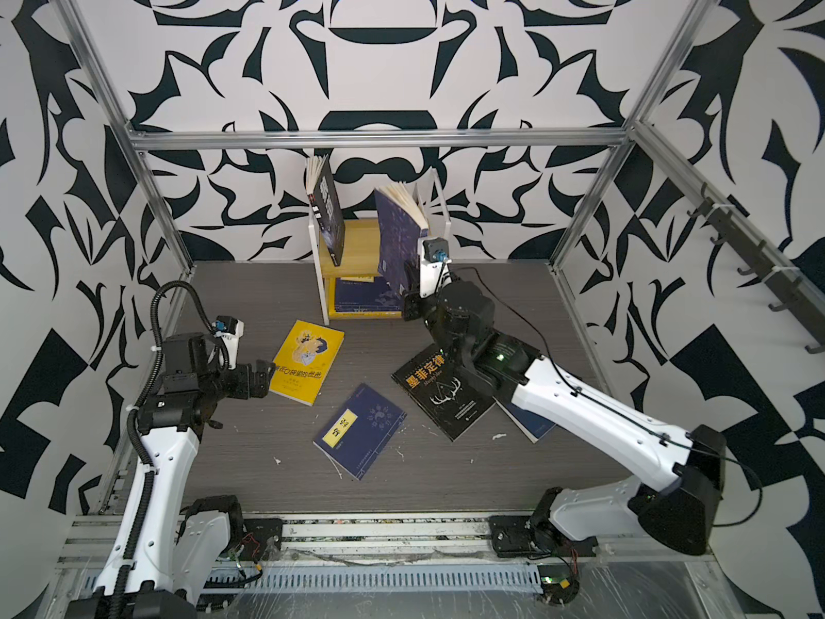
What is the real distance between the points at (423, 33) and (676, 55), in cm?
53.0
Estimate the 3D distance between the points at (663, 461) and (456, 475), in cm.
48.3
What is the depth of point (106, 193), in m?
0.900
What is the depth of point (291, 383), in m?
0.959
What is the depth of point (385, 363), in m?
0.998
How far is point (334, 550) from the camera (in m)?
0.746
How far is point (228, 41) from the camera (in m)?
0.808
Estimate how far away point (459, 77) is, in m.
0.865
